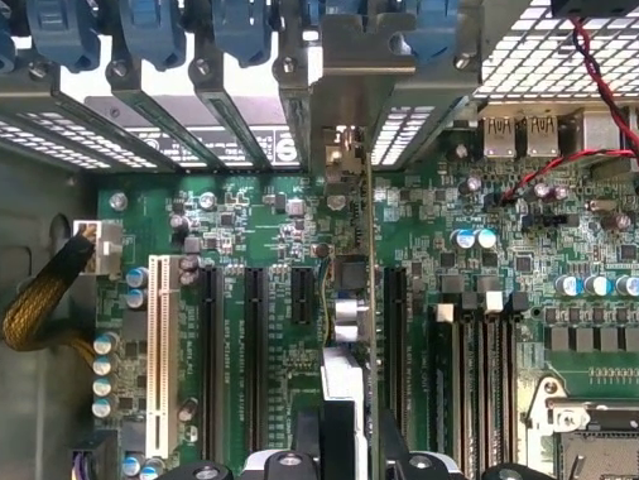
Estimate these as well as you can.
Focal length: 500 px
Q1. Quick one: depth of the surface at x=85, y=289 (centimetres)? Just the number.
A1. 22

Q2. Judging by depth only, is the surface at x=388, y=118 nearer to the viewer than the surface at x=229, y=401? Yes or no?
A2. yes

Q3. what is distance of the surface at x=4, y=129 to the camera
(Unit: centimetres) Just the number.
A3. 15

